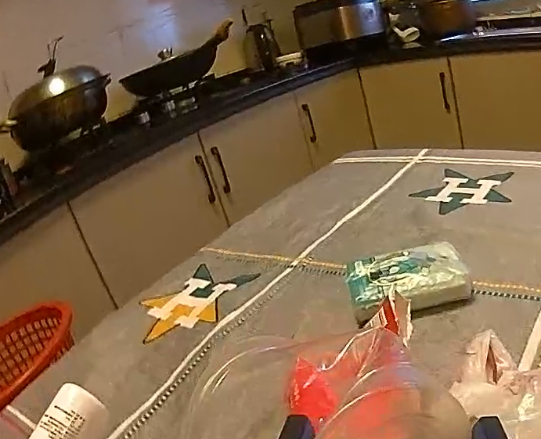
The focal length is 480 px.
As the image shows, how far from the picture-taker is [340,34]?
164.7 cm

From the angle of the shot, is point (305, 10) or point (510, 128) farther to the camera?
point (305, 10)

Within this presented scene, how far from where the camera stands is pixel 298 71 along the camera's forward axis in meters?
1.56

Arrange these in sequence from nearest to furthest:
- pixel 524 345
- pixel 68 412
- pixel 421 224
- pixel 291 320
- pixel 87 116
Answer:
pixel 68 412
pixel 524 345
pixel 291 320
pixel 421 224
pixel 87 116

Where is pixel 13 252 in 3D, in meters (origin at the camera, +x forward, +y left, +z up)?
(0.877, 0.528, -0.041)

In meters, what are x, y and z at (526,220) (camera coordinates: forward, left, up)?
(0.354, -0.207, 0.004)

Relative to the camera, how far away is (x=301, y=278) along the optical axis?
37.3 cm

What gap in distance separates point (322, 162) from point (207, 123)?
1.570 ft

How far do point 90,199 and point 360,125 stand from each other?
104.4 cm

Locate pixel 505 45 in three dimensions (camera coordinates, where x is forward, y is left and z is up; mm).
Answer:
(1295, -683, 570)

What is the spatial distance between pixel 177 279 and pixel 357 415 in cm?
33.9

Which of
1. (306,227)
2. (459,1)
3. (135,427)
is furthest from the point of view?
(459,1)

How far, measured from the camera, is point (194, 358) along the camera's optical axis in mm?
314

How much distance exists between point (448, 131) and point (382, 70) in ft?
1.05

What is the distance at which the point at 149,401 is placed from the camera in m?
0.29

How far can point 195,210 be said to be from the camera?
48.02 inches

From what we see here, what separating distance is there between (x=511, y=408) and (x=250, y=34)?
1991mm

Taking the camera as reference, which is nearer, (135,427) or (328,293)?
(135,427)

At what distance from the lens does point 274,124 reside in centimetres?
140.6

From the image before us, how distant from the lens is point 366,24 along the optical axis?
64.96 inches

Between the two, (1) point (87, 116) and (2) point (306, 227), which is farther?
(1) point (87, 116)

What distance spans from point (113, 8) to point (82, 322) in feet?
3.73
